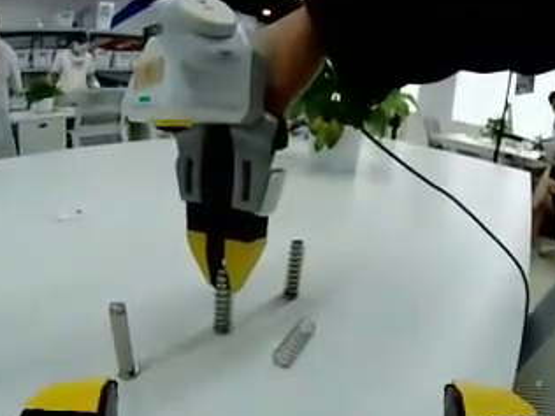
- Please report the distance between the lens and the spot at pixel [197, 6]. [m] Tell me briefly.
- From the lens, the spot at pixel [197, 6] is about 0.171m away.
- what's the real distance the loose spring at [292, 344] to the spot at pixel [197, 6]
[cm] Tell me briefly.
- The loose spring at [292, 344] and the spot at pixel [197, 6] sit about 24.2cm from each other.
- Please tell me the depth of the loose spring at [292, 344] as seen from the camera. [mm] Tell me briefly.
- The z-distance from the camera to the loose spring at [292, 344] is 276mm.
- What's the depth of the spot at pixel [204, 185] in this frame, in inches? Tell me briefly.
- The spot at pixel [204, 185] appears at a camera distance of 10.4in.
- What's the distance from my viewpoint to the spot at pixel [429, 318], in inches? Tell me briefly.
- Along the camera's viewing axis, the spot at pixel [429, 318] is 13.1in out.
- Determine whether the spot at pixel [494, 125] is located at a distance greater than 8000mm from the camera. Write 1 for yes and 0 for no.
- 0
